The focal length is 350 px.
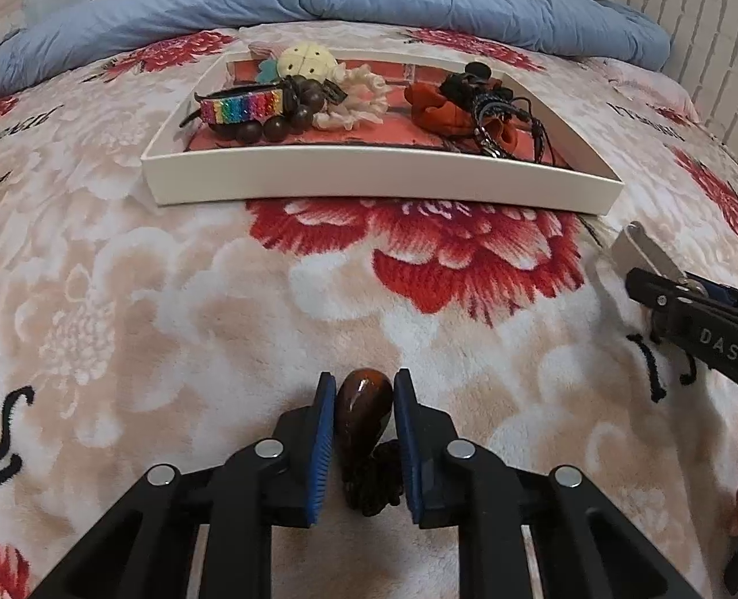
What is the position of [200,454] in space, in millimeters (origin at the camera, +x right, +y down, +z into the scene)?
(-63, 59, 114)

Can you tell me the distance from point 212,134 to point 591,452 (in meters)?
0.318

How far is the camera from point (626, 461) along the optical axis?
0.390ft

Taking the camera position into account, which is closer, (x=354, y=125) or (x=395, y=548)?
(x=395, y=548)

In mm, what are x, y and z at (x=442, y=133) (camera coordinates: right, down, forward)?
(60, -133, 261)

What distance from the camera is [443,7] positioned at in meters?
0.569

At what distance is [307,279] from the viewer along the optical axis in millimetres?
168

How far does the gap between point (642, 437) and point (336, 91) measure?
12.64 inches

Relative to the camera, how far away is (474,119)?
0.763 feet

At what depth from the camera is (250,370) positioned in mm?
137

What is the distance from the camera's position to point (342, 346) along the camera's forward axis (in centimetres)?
14.8

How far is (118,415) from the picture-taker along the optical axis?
0.115m

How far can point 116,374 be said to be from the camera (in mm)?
125

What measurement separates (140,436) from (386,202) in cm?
18.1

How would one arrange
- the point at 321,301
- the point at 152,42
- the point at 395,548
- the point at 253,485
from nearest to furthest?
the point at 253,485 → the point at 395,548 → the point at 321,301 → the point at 152,42

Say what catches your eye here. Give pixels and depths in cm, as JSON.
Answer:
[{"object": "brown pendant", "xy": [363, 406], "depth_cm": 11.4}]

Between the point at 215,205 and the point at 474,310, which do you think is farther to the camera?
the point at 215,205

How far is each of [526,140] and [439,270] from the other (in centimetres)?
21.7
